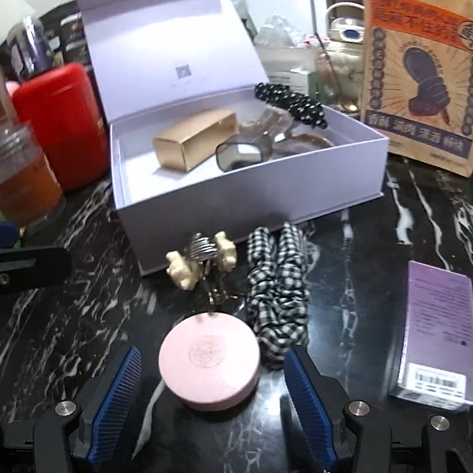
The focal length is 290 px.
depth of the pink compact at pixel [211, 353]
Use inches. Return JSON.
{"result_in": 5.4}
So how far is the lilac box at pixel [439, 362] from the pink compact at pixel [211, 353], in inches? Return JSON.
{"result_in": 4.7}
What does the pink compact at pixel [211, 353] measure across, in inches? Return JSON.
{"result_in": 1.9}
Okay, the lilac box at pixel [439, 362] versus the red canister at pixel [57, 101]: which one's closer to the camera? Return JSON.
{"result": "lilac box"}
